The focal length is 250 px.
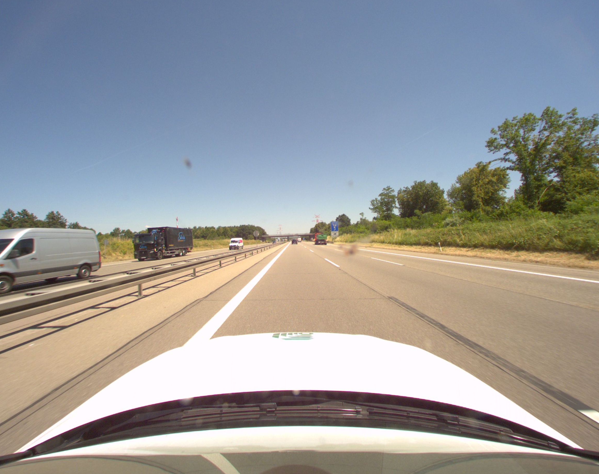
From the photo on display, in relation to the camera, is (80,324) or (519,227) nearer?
(80,324)

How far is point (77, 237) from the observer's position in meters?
12.6

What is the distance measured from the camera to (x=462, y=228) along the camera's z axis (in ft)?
87.2

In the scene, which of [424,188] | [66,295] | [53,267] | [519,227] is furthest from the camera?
[424,188]

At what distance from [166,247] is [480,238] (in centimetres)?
3343

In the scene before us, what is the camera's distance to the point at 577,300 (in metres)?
6.16

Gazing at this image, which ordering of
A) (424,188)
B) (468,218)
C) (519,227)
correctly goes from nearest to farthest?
1. (519,227)
2. (468,218)
3. (424,188)

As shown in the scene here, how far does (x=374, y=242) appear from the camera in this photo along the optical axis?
161 ft

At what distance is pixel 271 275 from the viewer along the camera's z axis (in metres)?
10.6

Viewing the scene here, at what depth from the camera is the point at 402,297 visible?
6.51 metres

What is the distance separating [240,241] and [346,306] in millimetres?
52630

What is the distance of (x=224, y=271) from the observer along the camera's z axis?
12.7 metres

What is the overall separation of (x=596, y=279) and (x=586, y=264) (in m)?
4.90

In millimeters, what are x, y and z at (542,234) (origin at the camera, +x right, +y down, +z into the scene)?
(15859, -134, 17131)

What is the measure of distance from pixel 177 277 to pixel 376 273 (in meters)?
8.68

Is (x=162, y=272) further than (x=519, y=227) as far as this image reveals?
No

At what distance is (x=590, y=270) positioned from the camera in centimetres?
1173

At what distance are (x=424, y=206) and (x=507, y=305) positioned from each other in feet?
251

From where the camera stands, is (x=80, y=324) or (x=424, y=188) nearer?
(x=80, y=324)

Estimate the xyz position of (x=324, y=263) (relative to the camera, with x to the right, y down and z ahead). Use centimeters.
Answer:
(156, 165, 1602)

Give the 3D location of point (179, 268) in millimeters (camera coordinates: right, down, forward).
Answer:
(-4310, 1101, 8820)

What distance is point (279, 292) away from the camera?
23.9ft

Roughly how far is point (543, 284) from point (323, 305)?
25.0 ft
